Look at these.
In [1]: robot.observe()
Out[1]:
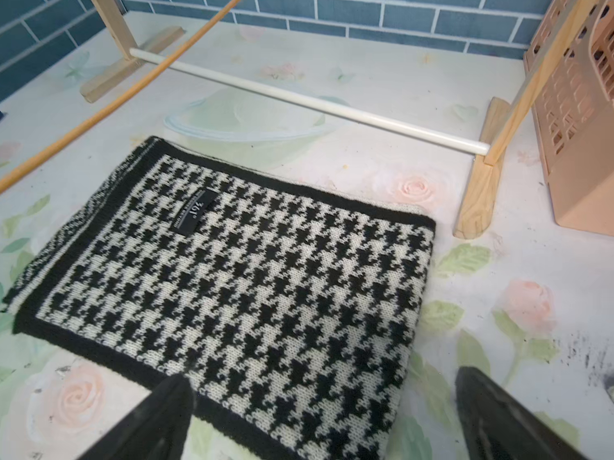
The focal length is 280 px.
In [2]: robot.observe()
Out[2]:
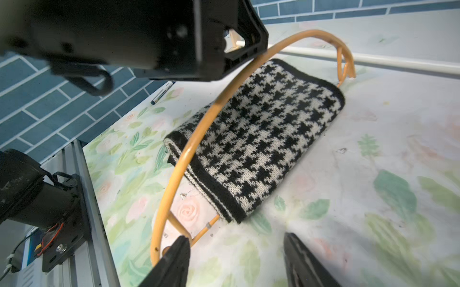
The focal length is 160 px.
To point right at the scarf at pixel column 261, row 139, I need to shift 3 cm to the right and 1 cm up.
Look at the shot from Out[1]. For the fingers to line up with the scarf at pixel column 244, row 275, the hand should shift 7 cm to the left.
